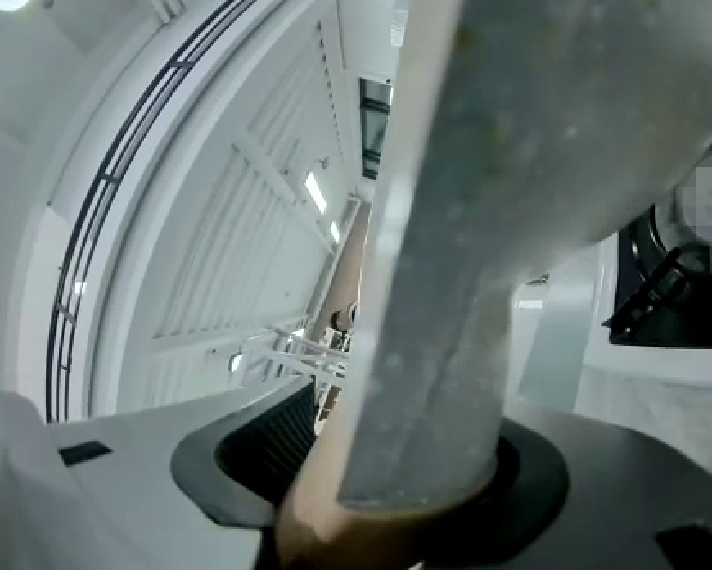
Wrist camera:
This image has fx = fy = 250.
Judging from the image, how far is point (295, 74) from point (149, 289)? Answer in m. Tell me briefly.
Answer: Around 2.42 m, point to point.
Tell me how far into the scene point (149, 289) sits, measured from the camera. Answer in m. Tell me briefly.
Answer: Estimated at 1.31 m.
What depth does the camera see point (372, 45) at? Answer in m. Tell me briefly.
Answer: About 2.00 m from the camera.
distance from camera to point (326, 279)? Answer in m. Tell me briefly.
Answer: Roughly 5.51 m.
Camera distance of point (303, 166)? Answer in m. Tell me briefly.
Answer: Approximately 3.23 m.
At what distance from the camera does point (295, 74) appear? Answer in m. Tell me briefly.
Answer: The depth is 2.03 m.
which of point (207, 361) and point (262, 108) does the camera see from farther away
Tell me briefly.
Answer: Point (207, 361), it's more distant.
